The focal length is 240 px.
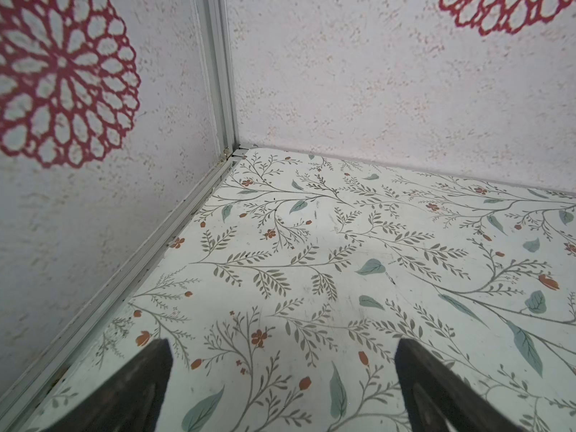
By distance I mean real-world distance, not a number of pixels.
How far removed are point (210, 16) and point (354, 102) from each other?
25.4 centimetres

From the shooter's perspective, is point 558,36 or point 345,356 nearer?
point 345,356

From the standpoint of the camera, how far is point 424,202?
33.7 centimetres

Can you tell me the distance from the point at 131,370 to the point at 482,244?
1.131ft

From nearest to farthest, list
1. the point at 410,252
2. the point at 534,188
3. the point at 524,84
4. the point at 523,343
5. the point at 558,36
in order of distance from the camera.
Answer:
the point at 523,343, the point at 410,252, the point at 558,36, the point at 524,84, the point at 534,188

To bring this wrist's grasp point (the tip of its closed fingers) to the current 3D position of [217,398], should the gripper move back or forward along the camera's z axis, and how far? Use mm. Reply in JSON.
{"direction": "forward", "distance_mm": 78}

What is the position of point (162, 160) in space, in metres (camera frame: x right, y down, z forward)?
(-0.182, -0.076, 0.345)

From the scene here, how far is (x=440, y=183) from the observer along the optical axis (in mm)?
371

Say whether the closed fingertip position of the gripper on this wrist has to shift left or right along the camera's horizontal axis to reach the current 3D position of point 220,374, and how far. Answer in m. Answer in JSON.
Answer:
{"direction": "left", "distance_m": 0.049}

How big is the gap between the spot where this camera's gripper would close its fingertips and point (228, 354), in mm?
121

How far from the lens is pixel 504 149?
0.389 metres

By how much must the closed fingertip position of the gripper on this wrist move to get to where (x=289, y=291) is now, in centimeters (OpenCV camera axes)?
(0.4, 1.8, 14.1)

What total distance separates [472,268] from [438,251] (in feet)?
0.110

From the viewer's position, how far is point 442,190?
0.357 meters

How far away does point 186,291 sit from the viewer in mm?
232

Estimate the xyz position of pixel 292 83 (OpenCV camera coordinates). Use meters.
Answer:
(0.006, -0.213, 0.411)

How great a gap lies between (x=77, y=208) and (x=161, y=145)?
13.3 centimetres

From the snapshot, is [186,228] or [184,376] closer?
[184,376]

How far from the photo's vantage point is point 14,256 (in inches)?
7.88

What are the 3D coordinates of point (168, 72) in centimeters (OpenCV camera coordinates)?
(-16.5, -18.5, 32.9)

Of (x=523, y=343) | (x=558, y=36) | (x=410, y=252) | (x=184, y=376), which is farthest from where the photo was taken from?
(x=558, y=36)

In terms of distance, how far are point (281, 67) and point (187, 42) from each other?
14.6 cm

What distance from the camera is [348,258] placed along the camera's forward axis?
0.265 m

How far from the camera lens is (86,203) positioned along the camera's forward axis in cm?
25.1

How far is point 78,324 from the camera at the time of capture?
0.252 meters

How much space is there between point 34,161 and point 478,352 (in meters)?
0.400

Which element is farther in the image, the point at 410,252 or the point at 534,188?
the point at 534,188
